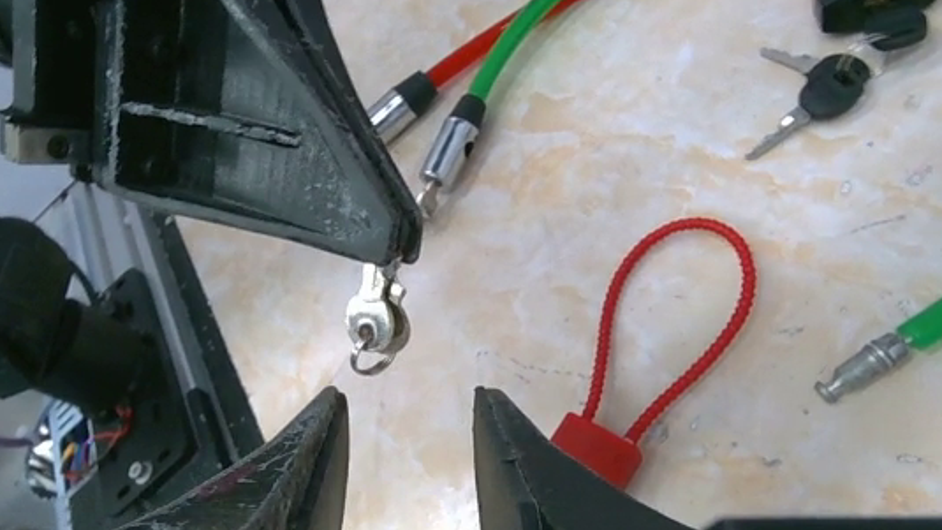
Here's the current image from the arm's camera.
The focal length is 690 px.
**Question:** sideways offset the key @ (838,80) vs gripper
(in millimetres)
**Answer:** 183 mm to the right

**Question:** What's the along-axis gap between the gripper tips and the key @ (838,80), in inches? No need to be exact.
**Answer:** 7 in

